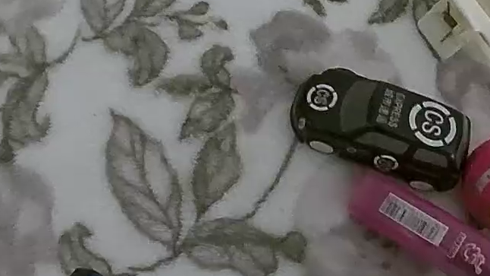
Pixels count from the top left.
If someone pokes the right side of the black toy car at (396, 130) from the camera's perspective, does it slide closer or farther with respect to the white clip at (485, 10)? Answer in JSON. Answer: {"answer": "farther"}
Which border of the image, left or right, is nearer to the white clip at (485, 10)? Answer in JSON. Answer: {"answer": "right"}
